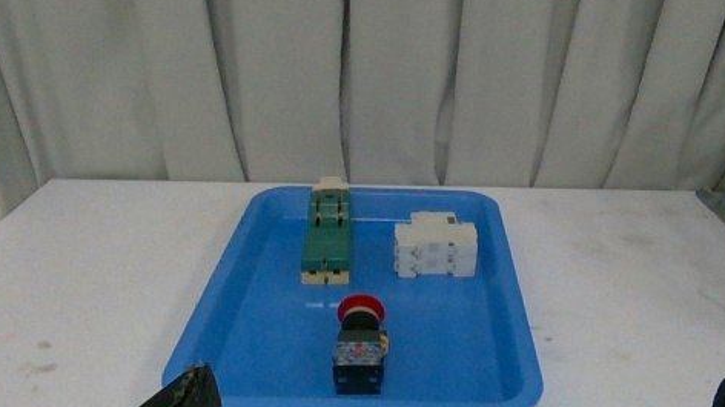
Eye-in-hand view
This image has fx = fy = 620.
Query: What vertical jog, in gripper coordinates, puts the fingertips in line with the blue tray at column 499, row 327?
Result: 9.5 inches down
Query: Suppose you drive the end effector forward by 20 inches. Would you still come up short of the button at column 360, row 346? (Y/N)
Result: N
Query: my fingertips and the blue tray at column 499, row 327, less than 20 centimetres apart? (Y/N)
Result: N
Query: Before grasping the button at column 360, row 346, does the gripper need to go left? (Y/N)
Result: Y
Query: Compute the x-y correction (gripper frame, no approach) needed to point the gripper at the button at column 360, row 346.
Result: 1.4 inches left and 8.7 inches down
